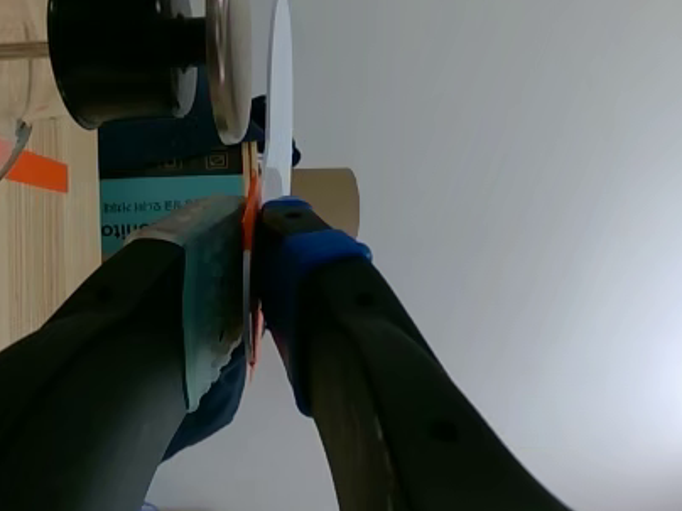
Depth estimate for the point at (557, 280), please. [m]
Close to 1.40 m.
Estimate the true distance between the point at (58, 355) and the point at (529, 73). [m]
I'd say 1.10 m.
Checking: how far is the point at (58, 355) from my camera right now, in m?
It's roughly 0.07 m from the lens.
